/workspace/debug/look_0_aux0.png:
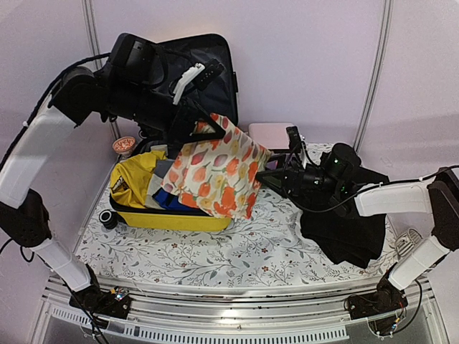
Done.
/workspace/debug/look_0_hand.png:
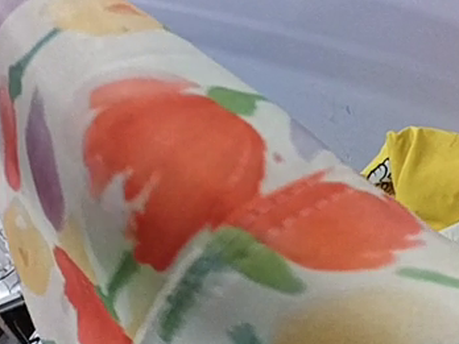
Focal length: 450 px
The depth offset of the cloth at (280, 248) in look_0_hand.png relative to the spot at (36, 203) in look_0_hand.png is -4.0 cm.
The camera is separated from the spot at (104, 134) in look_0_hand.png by 8.1 cm.
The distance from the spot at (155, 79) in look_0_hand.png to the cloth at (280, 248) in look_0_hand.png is 4.0 cm.
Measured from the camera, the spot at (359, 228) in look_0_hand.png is 6.8 cm away.
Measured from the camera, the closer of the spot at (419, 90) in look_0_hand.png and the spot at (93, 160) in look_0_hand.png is the spot at (93, 160) in look_0_hand.png.
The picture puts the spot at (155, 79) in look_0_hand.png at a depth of 8.4 cm.
